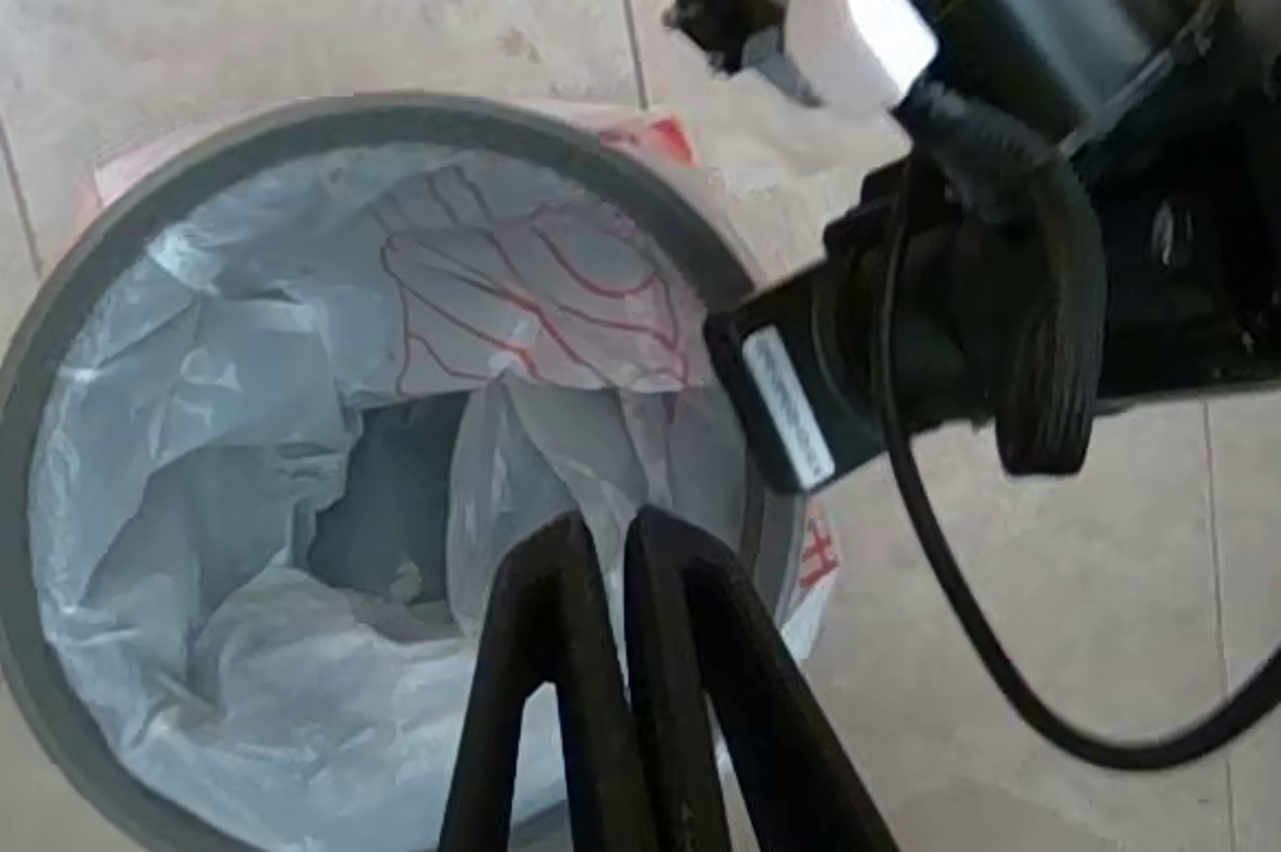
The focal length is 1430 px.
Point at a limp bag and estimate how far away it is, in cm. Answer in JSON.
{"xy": [381, 367], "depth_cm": 54.7}
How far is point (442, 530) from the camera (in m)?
0.618
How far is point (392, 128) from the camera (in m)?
0.421
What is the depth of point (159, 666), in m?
0.469
